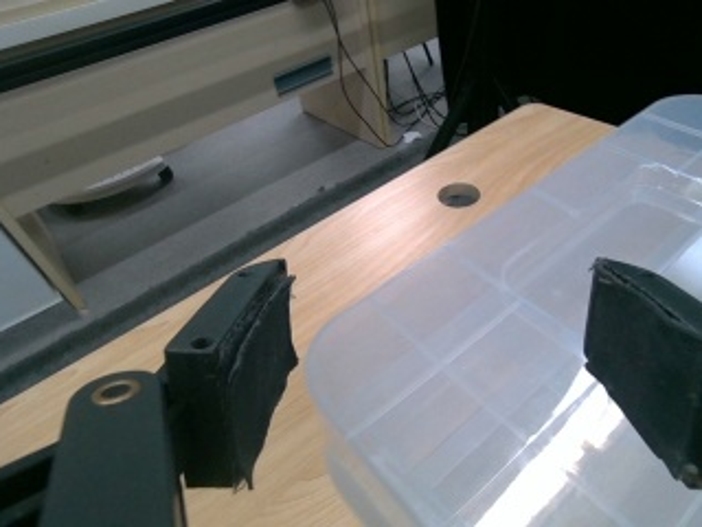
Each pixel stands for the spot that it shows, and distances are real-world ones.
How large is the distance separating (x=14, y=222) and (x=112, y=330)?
14.17 inches

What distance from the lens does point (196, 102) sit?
1383 mm

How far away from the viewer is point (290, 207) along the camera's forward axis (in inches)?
65.73

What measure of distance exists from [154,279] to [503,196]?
1.244 m

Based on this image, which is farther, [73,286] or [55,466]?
[73,286]

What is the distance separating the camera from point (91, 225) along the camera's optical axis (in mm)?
1783

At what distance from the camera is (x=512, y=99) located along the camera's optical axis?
148.6 centimetres

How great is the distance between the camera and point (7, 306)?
1309 millimetres

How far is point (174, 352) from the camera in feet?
0.228

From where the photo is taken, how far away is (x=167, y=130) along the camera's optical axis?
1372mm

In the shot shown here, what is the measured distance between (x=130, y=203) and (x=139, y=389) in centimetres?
197.5

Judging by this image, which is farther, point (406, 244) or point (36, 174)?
point (36, 174)

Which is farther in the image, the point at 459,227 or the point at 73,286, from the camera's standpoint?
the point at 73,286

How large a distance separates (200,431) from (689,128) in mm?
321

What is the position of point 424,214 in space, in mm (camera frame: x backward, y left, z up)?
(-537, -84, 56)

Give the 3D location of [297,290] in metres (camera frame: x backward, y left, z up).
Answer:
(-0.477, 0.052, -0.027)

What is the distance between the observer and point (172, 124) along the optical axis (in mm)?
1372
